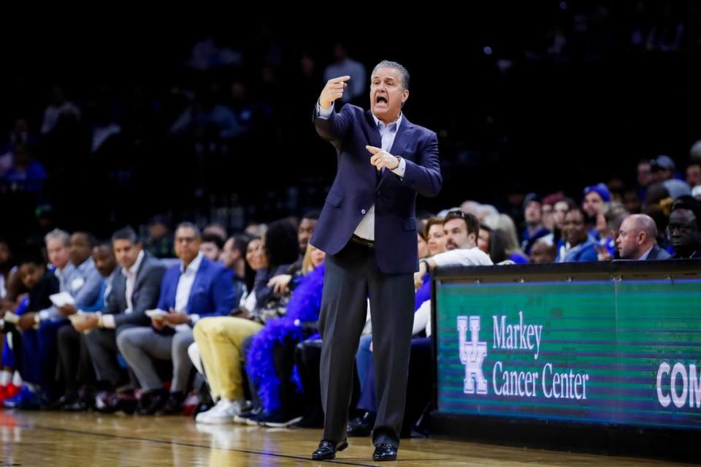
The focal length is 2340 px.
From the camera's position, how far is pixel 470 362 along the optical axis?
14.4 metres

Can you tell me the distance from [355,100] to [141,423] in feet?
38.2

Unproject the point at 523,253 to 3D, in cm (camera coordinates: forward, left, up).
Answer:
(1922, -142, -17)

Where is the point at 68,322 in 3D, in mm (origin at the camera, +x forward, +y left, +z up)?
(22734, 2737, -864)

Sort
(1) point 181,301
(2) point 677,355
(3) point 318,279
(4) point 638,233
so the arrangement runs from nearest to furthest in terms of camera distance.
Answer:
(2) point 677,355 → (4) point 638,233 → (3) point 318,279 → (1) point 181,301

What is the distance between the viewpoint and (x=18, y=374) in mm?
23844

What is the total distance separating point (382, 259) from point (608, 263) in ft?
5.22

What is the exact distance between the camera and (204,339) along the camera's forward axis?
18.3m

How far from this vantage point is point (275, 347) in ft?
57.1

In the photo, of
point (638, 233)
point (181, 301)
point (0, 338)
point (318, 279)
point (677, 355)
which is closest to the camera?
point (677, 355)

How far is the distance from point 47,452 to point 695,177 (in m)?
8.82

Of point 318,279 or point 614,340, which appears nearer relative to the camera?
point 614,340

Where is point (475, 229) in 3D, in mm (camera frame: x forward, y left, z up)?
(16125, -862, 30)

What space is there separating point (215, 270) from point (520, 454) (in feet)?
25.2

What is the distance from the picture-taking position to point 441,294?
49.0ft

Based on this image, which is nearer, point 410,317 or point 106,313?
point 410,317

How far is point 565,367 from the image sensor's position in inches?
517

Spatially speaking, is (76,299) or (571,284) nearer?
(571,284)

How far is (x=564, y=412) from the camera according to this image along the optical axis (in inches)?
516

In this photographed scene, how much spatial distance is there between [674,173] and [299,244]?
15.4ft

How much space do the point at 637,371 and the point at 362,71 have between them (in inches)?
714

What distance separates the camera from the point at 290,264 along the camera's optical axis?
62.5 ft

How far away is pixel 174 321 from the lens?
1983cm
